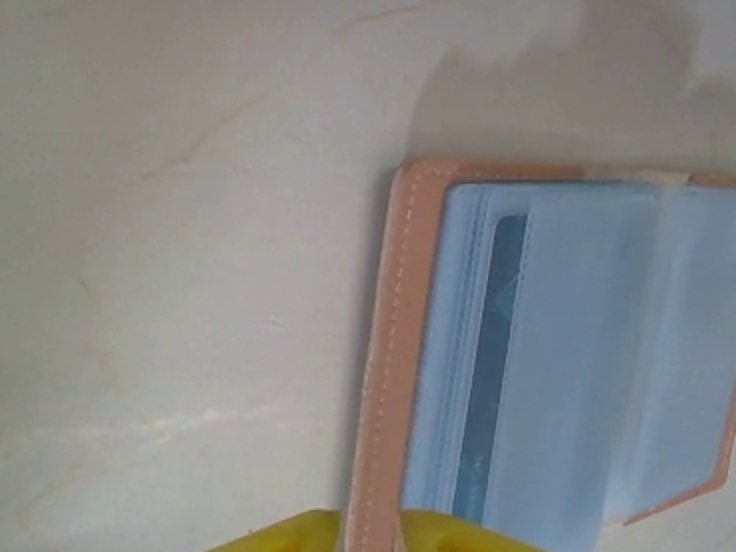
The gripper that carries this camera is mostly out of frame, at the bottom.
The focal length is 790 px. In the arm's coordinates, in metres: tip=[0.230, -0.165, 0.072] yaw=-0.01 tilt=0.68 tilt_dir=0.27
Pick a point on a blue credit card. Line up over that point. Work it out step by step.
Blue credit card: pixel (509, 233)
Going straight down, the gripper lands at: (164, 386)
Error right in the image ≈ 0.075 m
Error up in the image ≈ 0.018 m
Image right, in the arm's axes = (cos(yaw), sin(yaw)) = (cos(-0.01), sin(-0.01)) = (1.000, -0.010)
Image up, in the arm's axes = (-sin(yaw), cos(yaw)) = (0.010, 1.000)
Move = error right · image right + error up · image up = 0.075 · (1.000, -0.010) + 0.018 · (0.010, 1.000) = (0.075, 0.017) m
New position = tip + move = (0.230, -0.165) + (0.075, 0.017) = (0.305, -0.148) m
Length of the move = √(0.075² + 0.017²) = 0.077 m
Lined up before the move (within 0.02 m)? 0.077 ≥ 0.02, so no
